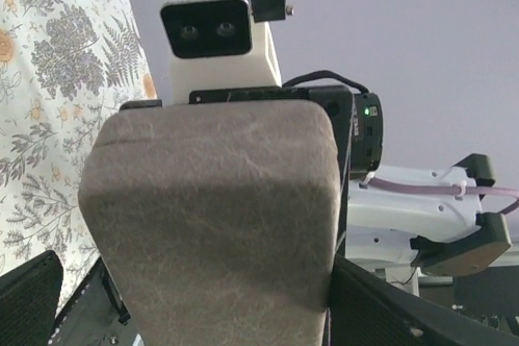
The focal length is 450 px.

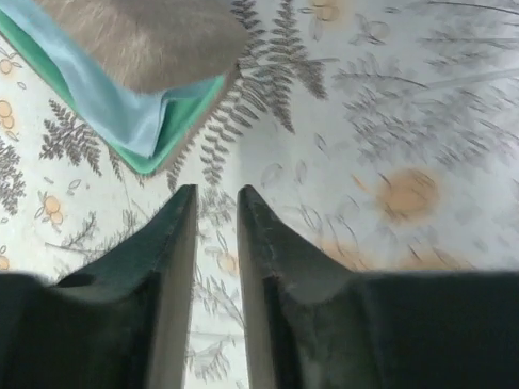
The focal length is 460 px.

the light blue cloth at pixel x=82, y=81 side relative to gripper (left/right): Left
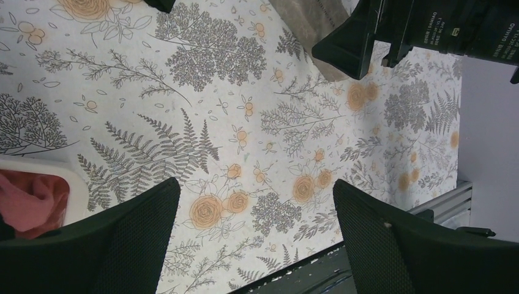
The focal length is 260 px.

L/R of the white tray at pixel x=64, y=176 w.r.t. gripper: Left
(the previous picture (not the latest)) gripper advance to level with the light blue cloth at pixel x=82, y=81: 3 in
